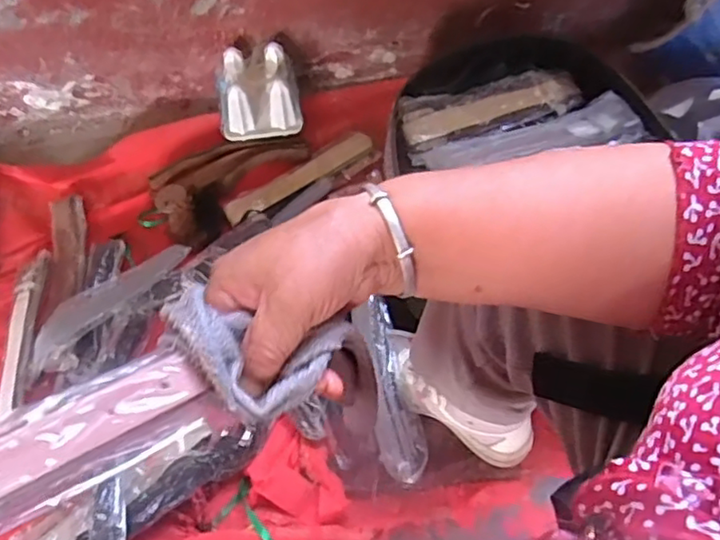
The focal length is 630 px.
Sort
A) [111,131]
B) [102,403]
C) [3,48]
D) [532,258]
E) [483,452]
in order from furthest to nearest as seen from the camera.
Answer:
[111,131] → [3,48] → [483,452] → [532,258] → [102,403]

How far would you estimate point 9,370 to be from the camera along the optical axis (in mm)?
780

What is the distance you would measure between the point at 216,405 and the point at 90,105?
88.3 centimetres

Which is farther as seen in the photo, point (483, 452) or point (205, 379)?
point (483, 452)

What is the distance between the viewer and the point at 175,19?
89.8cm

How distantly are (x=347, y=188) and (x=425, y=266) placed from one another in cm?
63.4

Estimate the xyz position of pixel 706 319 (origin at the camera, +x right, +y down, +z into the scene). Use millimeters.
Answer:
(184, 27, 344)

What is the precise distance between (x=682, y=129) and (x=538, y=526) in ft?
1.887

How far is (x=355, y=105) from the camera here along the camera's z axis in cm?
107.6

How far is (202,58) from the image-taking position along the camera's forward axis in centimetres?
97.1

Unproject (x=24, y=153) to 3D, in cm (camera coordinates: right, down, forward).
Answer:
(-54.2, -18.8, 98.3)

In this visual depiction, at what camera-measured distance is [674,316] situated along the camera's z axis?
13.60 inches

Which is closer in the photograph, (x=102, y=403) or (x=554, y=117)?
(x=102, y=403)

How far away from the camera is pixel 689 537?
0.736 ft

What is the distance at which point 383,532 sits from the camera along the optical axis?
2.465 ft

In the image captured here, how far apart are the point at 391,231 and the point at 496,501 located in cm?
57.0

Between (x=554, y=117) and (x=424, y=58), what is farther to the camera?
(x=424, y=58)

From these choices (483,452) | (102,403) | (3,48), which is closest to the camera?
(102,403)

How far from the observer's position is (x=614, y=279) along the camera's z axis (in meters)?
0.335

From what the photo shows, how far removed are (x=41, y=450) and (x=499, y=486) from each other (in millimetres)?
644

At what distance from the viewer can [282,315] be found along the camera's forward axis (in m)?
0.296

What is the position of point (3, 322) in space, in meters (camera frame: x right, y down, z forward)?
(-0.499, 0.073, 0.851)

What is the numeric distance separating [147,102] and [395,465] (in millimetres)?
710
